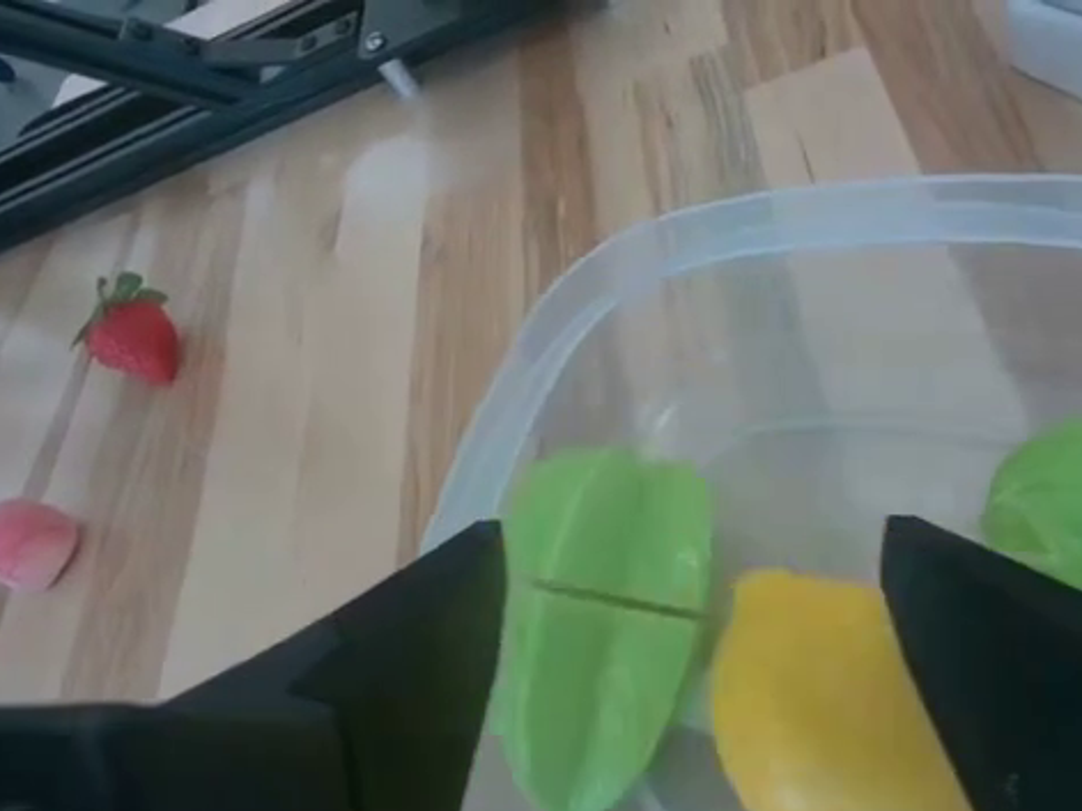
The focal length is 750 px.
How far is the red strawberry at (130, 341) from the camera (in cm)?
30.7
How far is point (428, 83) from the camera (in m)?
0.345
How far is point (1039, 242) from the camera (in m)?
0.152
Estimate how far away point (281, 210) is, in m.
0.340
